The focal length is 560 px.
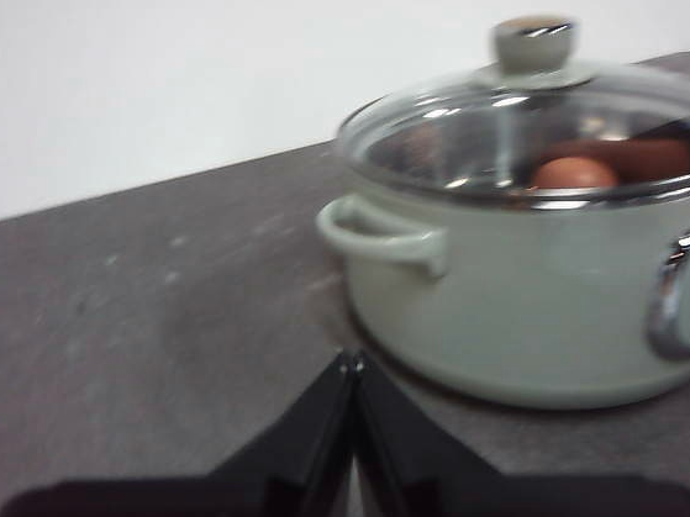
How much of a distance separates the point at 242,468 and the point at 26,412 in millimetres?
351

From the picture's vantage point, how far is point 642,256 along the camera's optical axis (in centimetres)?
24.0

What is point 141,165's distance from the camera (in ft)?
2.37

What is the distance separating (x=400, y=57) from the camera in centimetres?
80.0

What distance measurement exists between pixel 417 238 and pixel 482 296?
4.2 cm

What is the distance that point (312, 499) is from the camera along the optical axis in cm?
8.1

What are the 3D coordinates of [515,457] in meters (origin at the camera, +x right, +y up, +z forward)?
(0.088, -0.103, 0.290)

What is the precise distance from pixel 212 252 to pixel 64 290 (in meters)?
0.13

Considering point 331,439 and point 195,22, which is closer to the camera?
point 331,439

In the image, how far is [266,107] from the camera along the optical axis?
29.67 inches

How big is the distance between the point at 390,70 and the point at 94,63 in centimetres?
38.7

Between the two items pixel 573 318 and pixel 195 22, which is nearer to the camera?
pixel 573 318

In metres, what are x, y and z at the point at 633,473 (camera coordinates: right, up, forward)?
(0.141, -0.105, 0.274)

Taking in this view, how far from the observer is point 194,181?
713 mm

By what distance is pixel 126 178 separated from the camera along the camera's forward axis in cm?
72.1

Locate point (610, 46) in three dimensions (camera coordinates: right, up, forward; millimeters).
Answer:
(445, 357, 938)

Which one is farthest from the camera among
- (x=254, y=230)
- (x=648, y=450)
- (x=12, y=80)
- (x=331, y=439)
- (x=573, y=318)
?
(x=12, y=80)

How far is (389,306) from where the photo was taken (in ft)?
1.03

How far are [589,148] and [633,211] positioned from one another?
185 mm

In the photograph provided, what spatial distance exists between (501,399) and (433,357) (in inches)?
1.64

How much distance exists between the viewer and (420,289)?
285 mm

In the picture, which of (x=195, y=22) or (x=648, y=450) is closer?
(x=648, y=450)

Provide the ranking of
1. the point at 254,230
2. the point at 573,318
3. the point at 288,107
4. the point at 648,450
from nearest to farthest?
the point at 573,318, the point at 648,450, the point at 254,230, the point at 288,107
